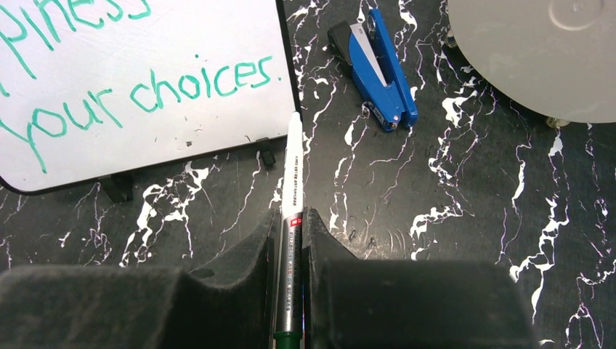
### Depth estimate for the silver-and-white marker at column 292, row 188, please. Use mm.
Looks like 150 millimetres.

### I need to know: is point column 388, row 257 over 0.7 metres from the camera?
nope

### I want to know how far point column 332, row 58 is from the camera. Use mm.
About 391 millimetres from the camera.

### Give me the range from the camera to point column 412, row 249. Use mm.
About 326 millimetres from the camera.

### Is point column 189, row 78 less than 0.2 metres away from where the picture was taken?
nope

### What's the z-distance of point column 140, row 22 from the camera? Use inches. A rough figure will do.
9 inches, roughly.

